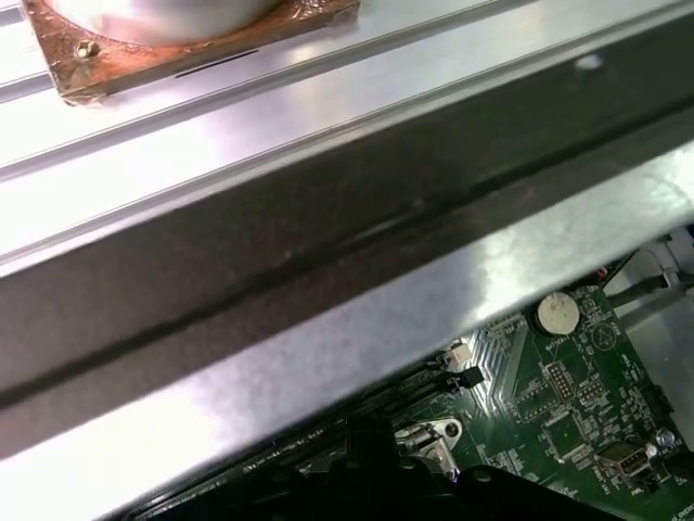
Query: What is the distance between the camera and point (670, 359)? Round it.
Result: 21 centimetres.
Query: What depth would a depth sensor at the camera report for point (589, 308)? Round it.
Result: 20 centimetres.
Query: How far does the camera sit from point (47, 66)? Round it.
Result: 20 centimetres.
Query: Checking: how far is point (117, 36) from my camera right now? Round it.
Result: 20 centimetres.
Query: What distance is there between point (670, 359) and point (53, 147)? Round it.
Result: 32 centimetres.
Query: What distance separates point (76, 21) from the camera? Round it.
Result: 20 centimetres.
